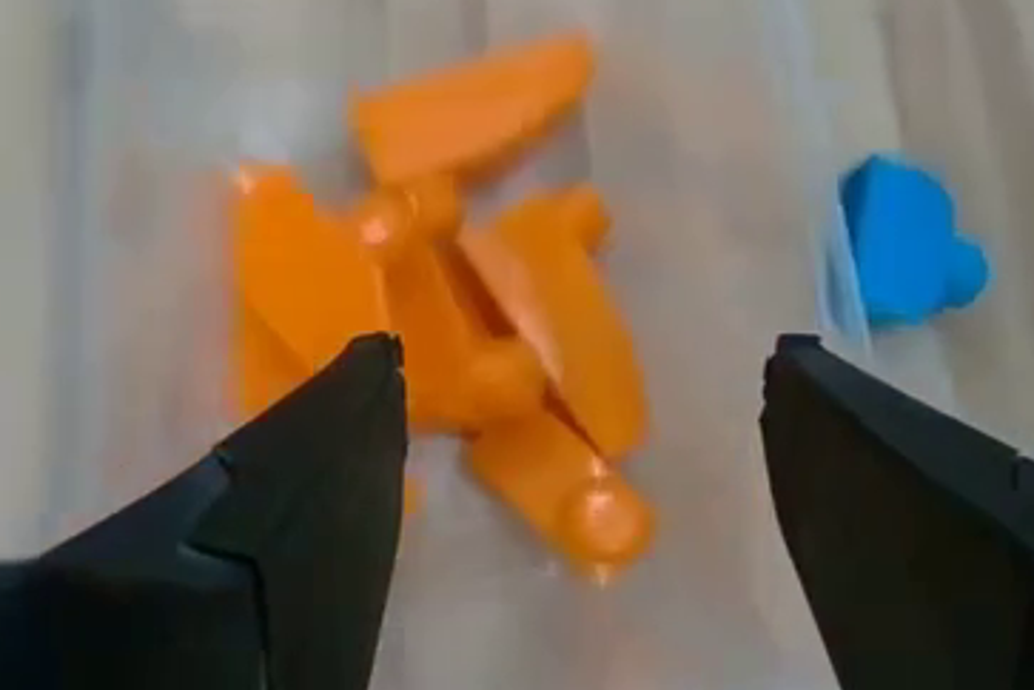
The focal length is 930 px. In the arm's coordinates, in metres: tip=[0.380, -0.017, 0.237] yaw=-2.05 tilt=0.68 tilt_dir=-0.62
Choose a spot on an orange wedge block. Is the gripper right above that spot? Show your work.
Orange wedge block: pixel (531, 260)
Where the gripper would land: (458, 475)
Error right in the picture ≈ 0.023 m
Error up in the picture ≈ 0.073 m
Picture right, in the arm's axes = (cos(yaw), sin(yaw)) = (cos(-2.05), sin(-2.05)) = (-0.461, -0.887)
Picture up, in the arm's axes = (-sin(yaw), cos(yaw)) = (0.887, -0.461)
Move = error right × picture right + error up × picture up = 0.023 × (-0.461, -0.887) + 0.073 × (0.887, -0.461) = (0.054, -0.054) m
Target = tip + move = (0.380, -0.017) + (0.054, -0.054) = (0.434, -0.071) m
Distance to move = √(0.054² + (-0.054)²) = 0.076 m
Lined up (within 0.02 m)? 0.076 ≥ 0.02, so no
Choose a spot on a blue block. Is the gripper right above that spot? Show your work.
Blue block: pixel (924, 266)
Where the gripper would land: (458, 475)
Error right in the picture ≈ 0.177 m
Error up in the picture ≈ 0.076 m
Picture right, in the arm's axes = (cos(yaw), sin(yaw)) = (cos(-2.05), sin(-2.05)) = (-0.461, -0.887)
Picture up, in the arm's axes = (-sin(yaw), cos(yaw)) = (0.887, -0.461)
Move = error right × picture right + error up × picture up = 0.177 × (-0.461, -0.887) + 0.076 × (0.887, -0.461) = (-0.014, -0.192) m
Target = tip + move = (0.380, -0.017) + (-0.014, -0.192) = (0.366, -0.209) m
Distance to move = √((-0.014)² + (-0.192)²) = 0.193 m
Lined up (within 0.02 m)? 0.193 ≥ 0.02, so no
